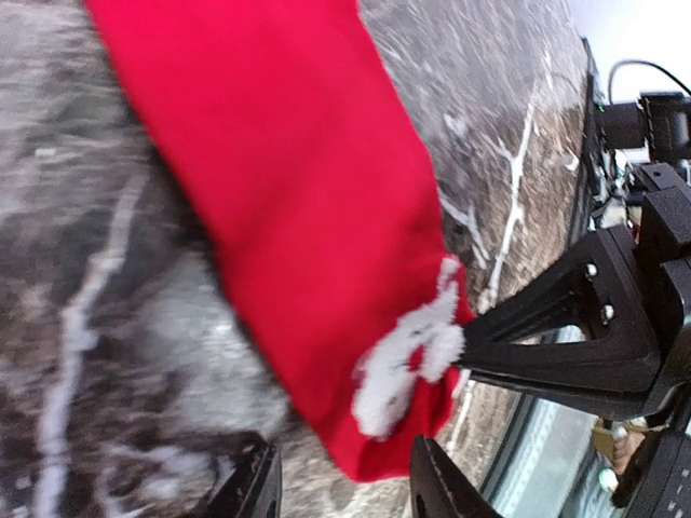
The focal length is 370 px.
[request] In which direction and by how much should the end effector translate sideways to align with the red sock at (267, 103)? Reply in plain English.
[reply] Close to 1.9 cm to the left.
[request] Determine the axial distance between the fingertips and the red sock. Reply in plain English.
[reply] I'd say 3.3 cm.
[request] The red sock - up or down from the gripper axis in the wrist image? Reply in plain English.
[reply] Up, in the image.
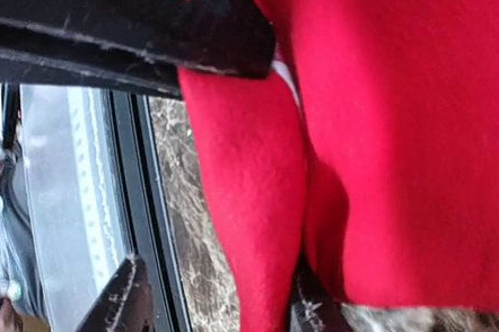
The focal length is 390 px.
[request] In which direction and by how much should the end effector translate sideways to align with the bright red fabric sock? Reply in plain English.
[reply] Close to 3.3 cm to the right.
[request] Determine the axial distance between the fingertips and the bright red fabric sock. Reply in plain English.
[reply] I'd say 0.8 cm.
